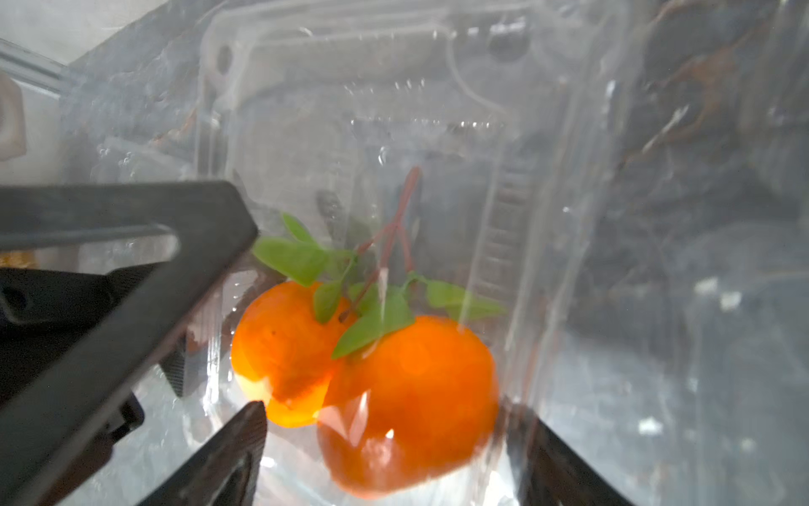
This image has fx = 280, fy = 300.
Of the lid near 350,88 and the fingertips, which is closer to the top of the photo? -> the lid near 350,88
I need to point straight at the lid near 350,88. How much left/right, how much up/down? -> left: 2.4 cm; up: 9.5 cm
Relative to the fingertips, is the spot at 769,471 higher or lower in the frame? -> lower
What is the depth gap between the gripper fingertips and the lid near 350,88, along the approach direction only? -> 12.6 cm
